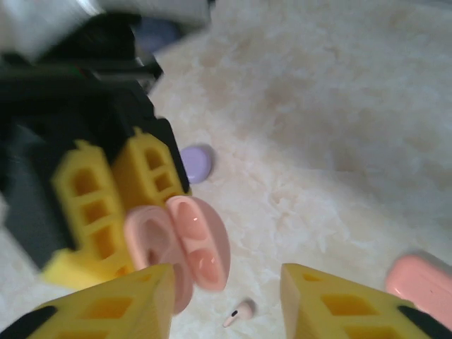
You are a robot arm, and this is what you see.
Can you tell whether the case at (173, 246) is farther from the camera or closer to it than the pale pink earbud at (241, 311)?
closer

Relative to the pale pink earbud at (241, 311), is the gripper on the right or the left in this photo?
left

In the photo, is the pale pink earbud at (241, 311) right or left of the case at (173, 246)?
right

